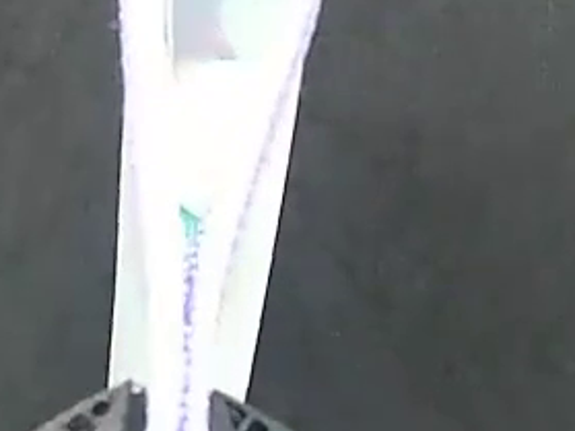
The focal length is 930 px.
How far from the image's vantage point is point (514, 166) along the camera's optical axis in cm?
35.4

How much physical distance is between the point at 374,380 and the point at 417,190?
0.236 ft

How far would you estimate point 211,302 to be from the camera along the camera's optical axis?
13.1cm

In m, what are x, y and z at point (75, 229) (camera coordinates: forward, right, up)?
(0.319, -0.074, -0.005)

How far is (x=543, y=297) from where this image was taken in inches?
13.45

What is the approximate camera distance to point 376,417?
320 millimetres

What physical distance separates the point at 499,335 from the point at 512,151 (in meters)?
0.07

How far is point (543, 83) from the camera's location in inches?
14.36

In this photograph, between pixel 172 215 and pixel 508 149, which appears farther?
pixel 508 149

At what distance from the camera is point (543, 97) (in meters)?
0.36

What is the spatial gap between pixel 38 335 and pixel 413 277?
0.439 ft

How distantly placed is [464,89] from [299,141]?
0.220ft

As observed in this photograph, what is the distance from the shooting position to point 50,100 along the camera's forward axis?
33.0 centimetres

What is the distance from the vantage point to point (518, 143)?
0.36 meters

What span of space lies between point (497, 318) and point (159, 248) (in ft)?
0.75

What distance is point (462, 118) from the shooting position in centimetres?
35.5

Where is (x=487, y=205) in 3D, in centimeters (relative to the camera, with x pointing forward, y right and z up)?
(34.8, 7.3, 0.4)

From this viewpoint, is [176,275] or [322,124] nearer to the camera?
[176,275]

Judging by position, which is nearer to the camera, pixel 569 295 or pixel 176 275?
pixel 176 275

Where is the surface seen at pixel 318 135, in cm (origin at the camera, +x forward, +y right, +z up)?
(34.4, 1.1, 2.9)

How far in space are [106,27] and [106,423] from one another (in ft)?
0.80
